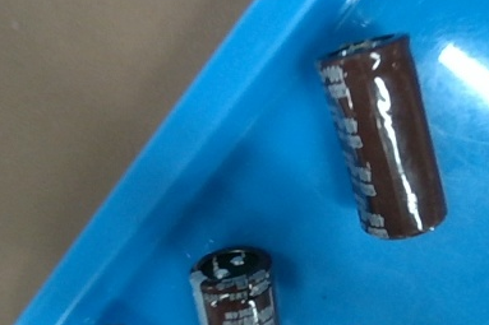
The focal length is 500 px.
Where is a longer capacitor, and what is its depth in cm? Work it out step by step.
Position in the image: (381, 137)
Edges: (343, 149), (428, 129)
Size in pixels = √((428 - 343)² + (149 - 129)²) = 87 px
True size ≈ 2.6 cm
Depth = focal length × true size / size in pixels = 500 × 2.6 / 87 = 14.9 cm
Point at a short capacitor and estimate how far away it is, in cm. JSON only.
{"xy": [239, 317], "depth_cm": 16.7}
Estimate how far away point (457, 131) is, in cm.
17.4
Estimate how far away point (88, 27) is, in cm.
17.0
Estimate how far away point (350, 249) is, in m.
0.19
